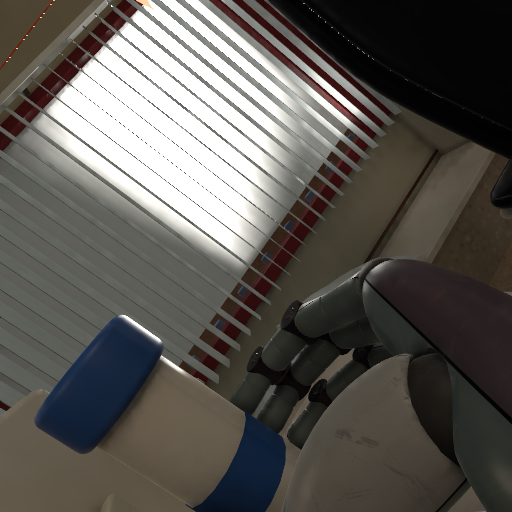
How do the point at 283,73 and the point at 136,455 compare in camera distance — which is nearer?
the point at 136,455

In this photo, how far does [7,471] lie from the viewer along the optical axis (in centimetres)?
54.5

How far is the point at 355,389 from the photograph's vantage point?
84 mm

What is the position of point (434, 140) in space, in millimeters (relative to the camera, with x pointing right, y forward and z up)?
(966, 2032, 625)

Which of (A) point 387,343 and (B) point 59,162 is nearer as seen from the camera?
(A) point 387,343

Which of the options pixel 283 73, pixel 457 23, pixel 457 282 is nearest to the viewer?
pixel 457 282

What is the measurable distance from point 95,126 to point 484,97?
1405 millimetres

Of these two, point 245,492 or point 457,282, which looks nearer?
point 457,282

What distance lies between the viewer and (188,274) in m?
1.737

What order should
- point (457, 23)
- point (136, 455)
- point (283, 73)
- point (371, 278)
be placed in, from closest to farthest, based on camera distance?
point (371, 278), point (136, 455), point (457, 23), point (283, 73)

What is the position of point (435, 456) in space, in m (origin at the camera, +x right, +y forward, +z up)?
(0.034, 0.070, -0.038)

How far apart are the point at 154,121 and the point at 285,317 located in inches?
70.32

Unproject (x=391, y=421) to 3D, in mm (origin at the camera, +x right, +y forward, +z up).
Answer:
(27, 74, -33)

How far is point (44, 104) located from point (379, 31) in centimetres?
149.5

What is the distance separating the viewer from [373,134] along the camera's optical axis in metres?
1.948

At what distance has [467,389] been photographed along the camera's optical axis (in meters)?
0.067

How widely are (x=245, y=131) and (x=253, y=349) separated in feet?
3.478

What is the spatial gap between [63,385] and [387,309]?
110mm

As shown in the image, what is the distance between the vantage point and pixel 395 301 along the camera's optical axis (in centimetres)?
9.9

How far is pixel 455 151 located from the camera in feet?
6.459

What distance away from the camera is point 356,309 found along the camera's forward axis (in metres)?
0.137

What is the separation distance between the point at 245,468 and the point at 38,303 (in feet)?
5.150

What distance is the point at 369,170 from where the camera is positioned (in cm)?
197.5
